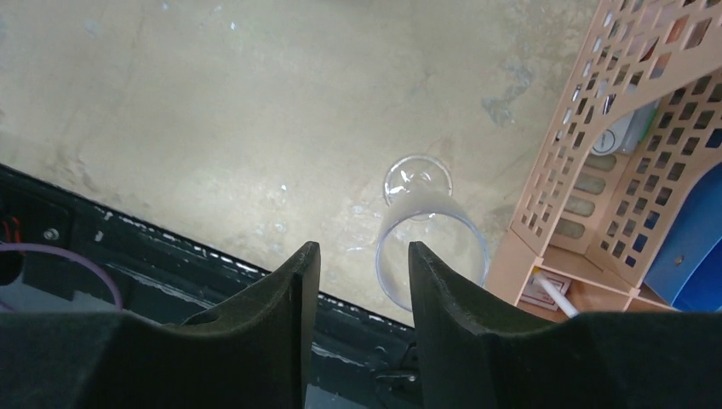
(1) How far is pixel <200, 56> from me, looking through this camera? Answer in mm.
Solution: 370
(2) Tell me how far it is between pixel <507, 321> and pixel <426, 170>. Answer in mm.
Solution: 310
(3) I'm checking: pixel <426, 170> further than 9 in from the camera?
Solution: Yes.
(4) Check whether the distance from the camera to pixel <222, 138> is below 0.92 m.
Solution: Yes.
